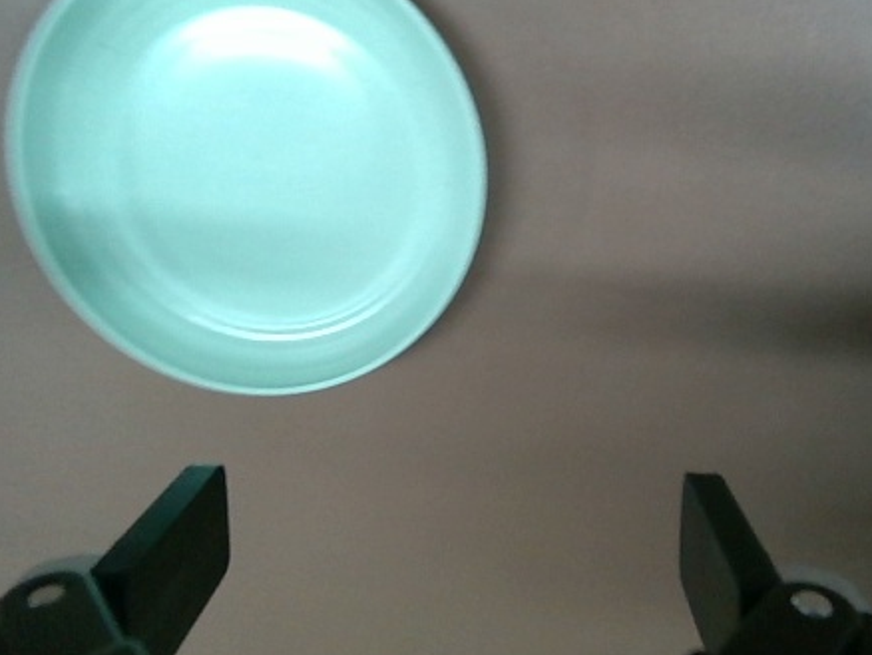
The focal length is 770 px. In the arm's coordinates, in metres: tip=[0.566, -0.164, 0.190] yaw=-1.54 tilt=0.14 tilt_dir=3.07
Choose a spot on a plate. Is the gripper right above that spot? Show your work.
Plate: at (247, 140)
Going straight down, the gripper lands at: (487, 264)
Error right in the picture: about -0.102 m
Error up in the picture: about 0.061 m
Picture right, in the arm's axes = (cos(yaw), sin(yaw)) = (cos(-1.54), sin(-1.54)) = (0.031, -1.000)
Picture up, in the arm's axes = (-sin(yaw), cos(yaw)) = (1.000, 0.031)
Move = error right * picture right + error up * picture up = -0.102 * (0.031, -1.000) + 0.061 * (1.000, 0.031) = (0.058, 0.104) m
Target = tip + move = (0.566, -0.164) + (0.058, 0.104) = (0.624, -0.060) m
Distance to move = sqrt(0.058^2 + 0.104^2) = 0.119 m
Lined up (within 0.02 m)? 0.119 >= 0.02, so no
